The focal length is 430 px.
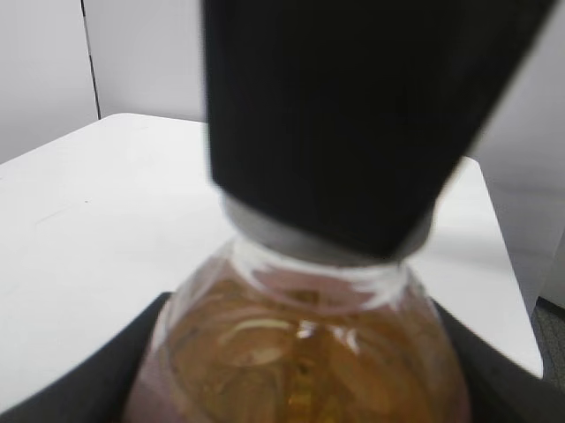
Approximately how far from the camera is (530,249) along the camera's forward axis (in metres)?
0.72

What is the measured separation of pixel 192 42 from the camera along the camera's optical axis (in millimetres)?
703

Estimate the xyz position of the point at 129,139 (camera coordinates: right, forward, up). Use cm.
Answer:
(-23.1, 65.9, 8.7)

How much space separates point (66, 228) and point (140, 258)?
0.310 feet

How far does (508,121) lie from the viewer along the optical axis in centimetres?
63.2

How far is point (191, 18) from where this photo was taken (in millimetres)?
685

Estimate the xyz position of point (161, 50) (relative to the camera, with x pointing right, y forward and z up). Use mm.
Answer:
(-201, 725, 243)

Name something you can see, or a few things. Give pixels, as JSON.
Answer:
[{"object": "bottle shoulder", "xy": [300, 352]}]

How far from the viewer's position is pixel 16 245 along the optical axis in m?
0.40

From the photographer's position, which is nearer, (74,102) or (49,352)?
(49,352)

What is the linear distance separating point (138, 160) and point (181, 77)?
0.22m

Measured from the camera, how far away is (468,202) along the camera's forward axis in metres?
0.52

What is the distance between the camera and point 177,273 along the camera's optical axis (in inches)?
14.62

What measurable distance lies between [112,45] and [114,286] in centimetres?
53.6

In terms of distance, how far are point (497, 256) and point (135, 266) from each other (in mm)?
335

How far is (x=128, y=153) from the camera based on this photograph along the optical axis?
1.995 feet

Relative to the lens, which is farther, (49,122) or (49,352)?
(49,122)

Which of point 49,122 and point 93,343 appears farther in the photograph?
point 49,122
